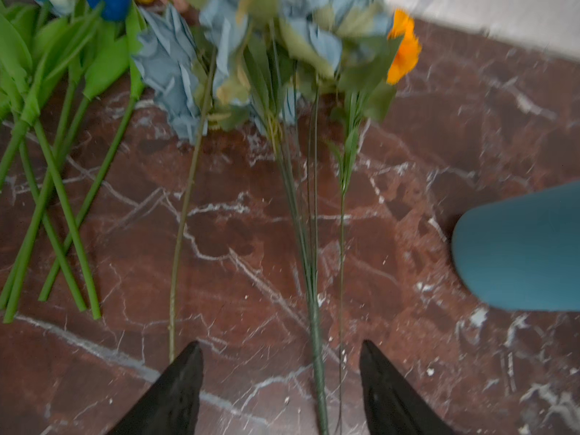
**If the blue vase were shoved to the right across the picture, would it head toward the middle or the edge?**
the edge

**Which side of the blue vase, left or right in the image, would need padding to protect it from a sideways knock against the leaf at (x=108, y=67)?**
left

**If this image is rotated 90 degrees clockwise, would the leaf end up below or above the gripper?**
above

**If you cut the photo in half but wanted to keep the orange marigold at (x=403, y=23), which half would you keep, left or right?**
right

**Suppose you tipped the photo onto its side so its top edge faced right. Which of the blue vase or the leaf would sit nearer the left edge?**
the blue vase

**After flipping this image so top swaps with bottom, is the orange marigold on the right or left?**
right

